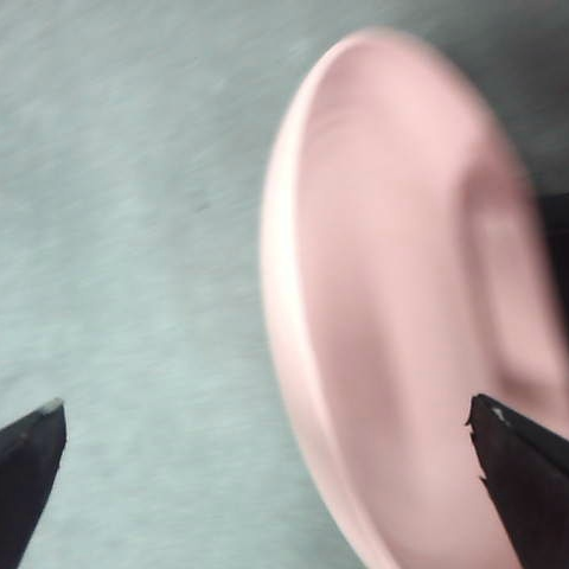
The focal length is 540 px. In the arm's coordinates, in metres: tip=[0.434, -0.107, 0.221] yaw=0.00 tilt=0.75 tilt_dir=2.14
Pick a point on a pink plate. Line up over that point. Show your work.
Pink plate: at (403, 332)
Going straight down, the gripper lands at: (314, 415)
Offset right in the picture ≈ 0.007 m
Offset up in the picture ≈ 0.035 m
Picture right, in the arm's axes = (cos(yaw), sin(yaw)) = (cos(0.00), sin(0.00)) = (1.000, 0.000)
Picture up, in the arm's axes = (-sin(yaw), cos(yaw)) = (0.000, 1.000)
Move = offset right × picture right + offset up × picture up = 0.007 × (1.000, 0.000) + 0.035 × (0.000, 1.000) = (0.007, 0.035) m
New position = tip + move = (0.434, -0.107) + (0.007, 0.035) = (0.441, -0.072) m
Distance to move = √(0.007² + 0.035²) = 0.036 m
Lined up before the move (within 0.02 m)? 0.036 ≥ 0.02, so no
